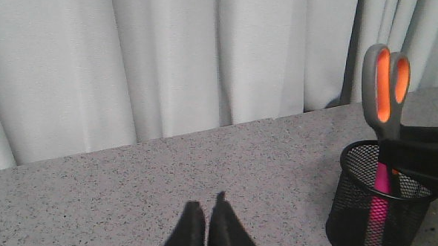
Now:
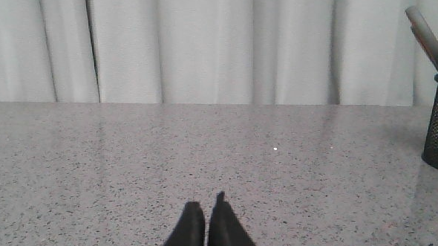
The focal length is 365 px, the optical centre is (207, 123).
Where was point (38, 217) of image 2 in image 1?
out of view
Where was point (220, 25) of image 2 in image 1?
[75, 64]
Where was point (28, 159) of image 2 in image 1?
out of view
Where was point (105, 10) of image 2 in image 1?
out of view
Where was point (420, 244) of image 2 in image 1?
out of view
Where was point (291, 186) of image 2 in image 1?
out of view
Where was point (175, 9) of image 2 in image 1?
[3, 40]
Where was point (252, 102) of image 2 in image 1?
[134, 139]
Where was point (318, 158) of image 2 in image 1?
out of view
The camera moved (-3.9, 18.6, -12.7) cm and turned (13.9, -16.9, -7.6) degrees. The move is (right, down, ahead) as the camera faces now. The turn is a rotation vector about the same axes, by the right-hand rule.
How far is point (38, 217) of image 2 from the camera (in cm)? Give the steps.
Same point in image 1: out of view, so can't triangulate
Estimated depth ≈ 30.4 cm
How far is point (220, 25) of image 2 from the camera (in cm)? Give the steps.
Same point in image 1: (75, 64)
Lens distortion: small
Corrected for the turn = (75, 64) rotated by (-13.9, 16.9, 7.6) degrees = (192, 145)
Parallax in y = 145 - 25 = 120 px
Pixels from centre = 145 - 123 = 22 px
Depth = (focal length · move down - pixels from centre · move ahead) / parallax = (365 · 18.6 - 22 · (-12.7)) / 120 = (6789 - (-279.4)) / 120 = 7068.4 / 120 = 58.9 cm
